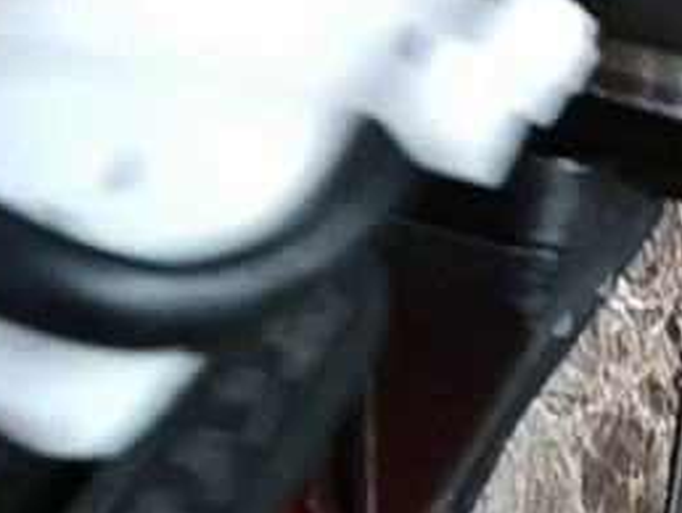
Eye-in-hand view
closer to viewer the spot at (426, 509) vs the spot at (191, 154) = spot at (191, 154)
closer to viewer the spot at (22, 477) vs the spot at (598, 321) = spot at (22, 477)
closer to viewer the spot at (14, 429) vs the spot at (450, 334) = spot at (14, 429)
sensor-to-spot at (442, 260) distance (inches) = 3.6
estimated 3D distance, the spot at (450, 334) to the spot at (426, 509) (inches) = 1.3
